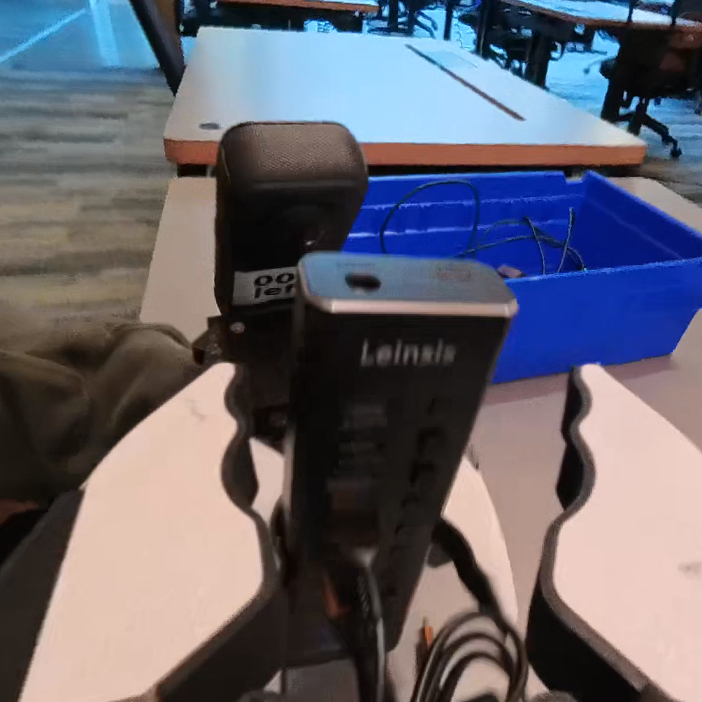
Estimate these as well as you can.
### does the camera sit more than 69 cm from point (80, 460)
Nope.

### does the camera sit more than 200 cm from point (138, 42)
Yep.

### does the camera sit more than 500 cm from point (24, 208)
Nope.

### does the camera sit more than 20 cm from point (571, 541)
Nope.

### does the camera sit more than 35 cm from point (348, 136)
Nope.

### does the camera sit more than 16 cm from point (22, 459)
Yep.

